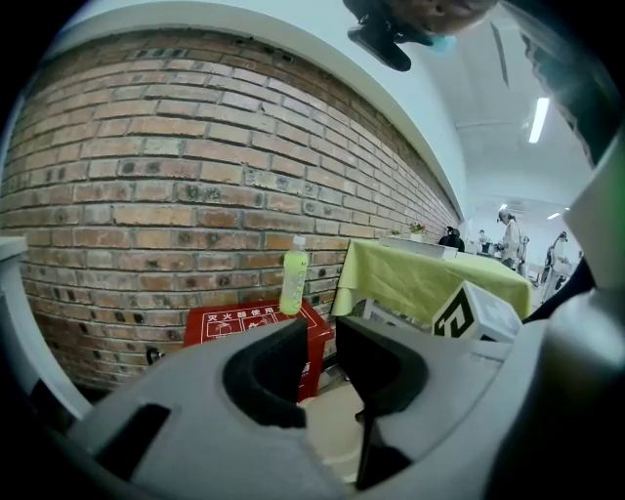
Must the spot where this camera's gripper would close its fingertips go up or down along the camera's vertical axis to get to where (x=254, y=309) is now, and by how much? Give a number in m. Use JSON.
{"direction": "down", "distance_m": 0.123}

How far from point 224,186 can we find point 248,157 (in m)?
0.105

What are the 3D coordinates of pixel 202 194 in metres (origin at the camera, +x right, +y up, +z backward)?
(-0.286, 0.133, -0.311)

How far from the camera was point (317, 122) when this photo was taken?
0.440 metres

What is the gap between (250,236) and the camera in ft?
1.308

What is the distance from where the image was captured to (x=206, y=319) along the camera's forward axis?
29.9cm

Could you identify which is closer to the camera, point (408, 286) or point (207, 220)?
point (207, 220)

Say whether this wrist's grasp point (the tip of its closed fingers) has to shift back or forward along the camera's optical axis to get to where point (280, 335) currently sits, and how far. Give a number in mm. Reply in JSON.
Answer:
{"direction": "back", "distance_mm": 29}

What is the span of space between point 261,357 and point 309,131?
585 millimetres

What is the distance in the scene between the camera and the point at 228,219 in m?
0.358

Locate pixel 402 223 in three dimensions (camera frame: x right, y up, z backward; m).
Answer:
(0.564, 0.156, -0.869)

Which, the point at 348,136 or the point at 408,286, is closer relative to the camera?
the point at 408,286

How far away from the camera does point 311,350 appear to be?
13.22 inches

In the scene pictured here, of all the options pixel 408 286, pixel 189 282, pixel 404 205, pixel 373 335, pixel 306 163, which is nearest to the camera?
pixel 373 335

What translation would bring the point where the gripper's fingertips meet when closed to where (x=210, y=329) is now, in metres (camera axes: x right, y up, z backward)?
(-0.252, -0.138, -0.165)

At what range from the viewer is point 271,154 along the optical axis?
0.387 meters

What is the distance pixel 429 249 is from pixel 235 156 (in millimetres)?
595

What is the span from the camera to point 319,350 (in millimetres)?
355

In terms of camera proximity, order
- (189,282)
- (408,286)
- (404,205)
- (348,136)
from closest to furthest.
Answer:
(189,282)
(408,286)
(348,136)
(404,205)

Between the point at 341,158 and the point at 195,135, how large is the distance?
489 millimetres

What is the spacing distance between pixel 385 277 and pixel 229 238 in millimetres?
494

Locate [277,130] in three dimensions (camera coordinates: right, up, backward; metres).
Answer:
(-0.115, 0.359, -0.378)

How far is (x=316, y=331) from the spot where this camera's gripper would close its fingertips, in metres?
0.288

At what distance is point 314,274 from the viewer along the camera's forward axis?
549 mm

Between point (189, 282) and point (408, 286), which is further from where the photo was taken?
point (408, 286)

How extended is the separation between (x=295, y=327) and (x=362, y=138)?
0.762 metres

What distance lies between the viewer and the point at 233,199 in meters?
0.357
